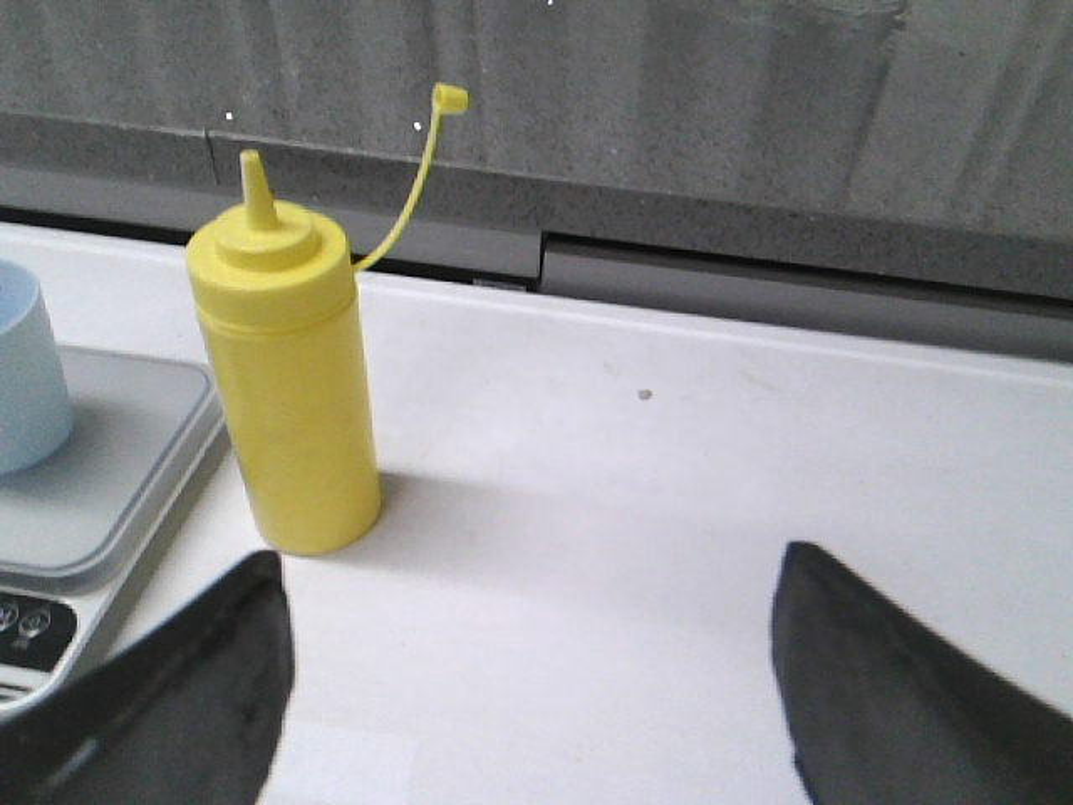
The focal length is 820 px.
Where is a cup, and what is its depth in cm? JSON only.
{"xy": [36, 401], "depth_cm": 37.4}
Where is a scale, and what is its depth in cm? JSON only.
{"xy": [84, 515], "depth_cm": 37.6}
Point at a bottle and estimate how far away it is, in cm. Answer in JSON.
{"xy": [270, 267], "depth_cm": 30.3}
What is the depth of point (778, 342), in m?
0.56
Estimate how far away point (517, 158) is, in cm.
53.9
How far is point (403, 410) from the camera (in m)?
0.49
